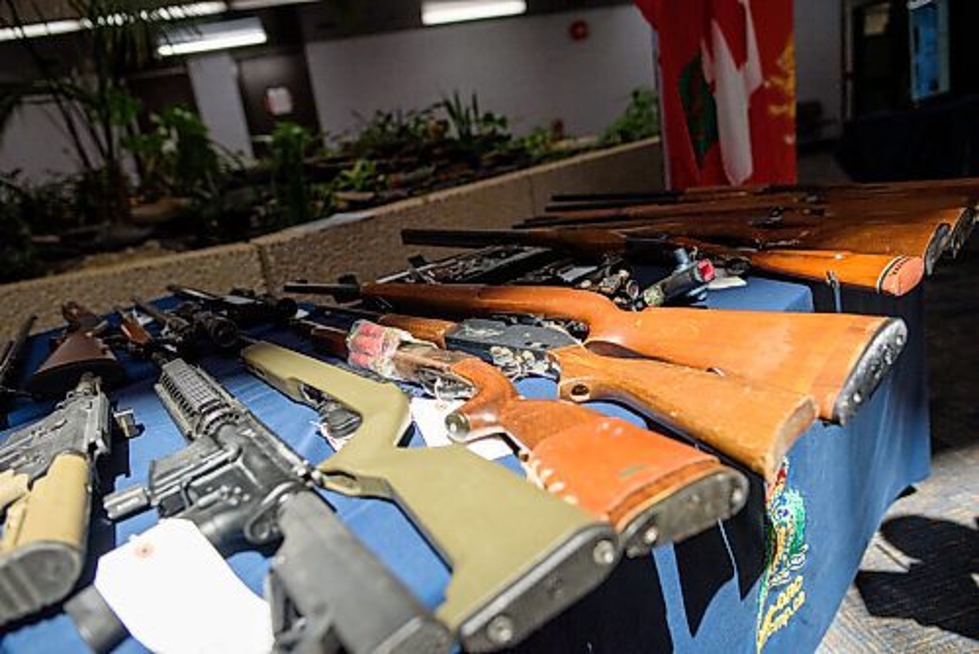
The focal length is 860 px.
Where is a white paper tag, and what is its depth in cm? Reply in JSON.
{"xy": [439, 433], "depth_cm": 111.6}
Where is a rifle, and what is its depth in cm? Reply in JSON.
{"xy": [686, 337], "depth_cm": 112.5}
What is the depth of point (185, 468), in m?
1.02
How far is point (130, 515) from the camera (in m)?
1.06
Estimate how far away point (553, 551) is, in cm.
78.3
